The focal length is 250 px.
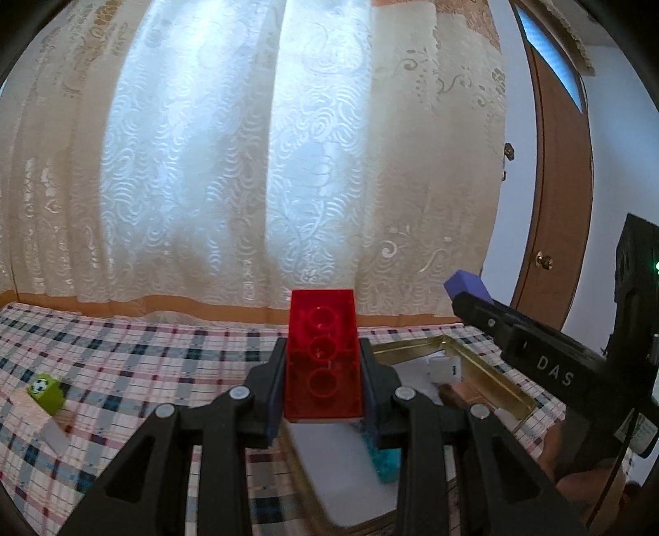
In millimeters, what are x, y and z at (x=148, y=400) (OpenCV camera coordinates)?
(-192, 130, 207)

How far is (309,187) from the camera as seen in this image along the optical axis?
0.342 meters

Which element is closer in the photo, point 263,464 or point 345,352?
point 345,352

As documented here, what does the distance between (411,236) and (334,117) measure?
0.234 metres

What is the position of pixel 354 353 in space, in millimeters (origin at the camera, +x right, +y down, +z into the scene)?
(14, 31, 106)

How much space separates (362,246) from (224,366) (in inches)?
10.92

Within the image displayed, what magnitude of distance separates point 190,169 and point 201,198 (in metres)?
0.051

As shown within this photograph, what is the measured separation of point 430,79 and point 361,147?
8.01 inches

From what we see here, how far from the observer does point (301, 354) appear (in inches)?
4.16

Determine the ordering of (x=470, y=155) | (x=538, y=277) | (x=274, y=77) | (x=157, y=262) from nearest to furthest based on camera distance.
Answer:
(x=274, y=77), (x=157, y=262), (x=470, y=155), (x=538, y=277)

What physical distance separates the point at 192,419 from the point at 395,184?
0.406 m

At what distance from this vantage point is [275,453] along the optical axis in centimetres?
19.3

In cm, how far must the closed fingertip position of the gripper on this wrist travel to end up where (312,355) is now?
2.7

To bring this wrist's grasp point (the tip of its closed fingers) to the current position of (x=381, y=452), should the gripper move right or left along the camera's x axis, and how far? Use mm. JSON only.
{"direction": "right", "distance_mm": 51}

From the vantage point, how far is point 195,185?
0.314 meters

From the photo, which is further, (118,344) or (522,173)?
(522,173)

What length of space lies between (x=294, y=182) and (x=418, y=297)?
31.4 cm

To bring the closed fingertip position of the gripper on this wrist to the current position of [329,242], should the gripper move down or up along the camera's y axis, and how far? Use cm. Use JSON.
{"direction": "up", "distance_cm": 9.5}

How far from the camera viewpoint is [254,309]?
399mm

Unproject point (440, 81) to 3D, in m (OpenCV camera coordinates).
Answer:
(0.209, -0.356, 0.303)

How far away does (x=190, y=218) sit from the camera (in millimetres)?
330

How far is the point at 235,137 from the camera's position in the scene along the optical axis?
10.97 inches

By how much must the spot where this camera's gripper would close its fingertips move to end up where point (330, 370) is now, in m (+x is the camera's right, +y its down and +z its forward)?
(0.004, 0.001, -0.032)

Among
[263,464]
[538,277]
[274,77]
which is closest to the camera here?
[263,464]

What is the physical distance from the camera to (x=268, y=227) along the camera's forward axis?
0.356 m

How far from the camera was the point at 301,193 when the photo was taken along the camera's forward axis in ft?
1.129

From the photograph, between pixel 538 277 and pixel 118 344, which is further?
pixel 538 277
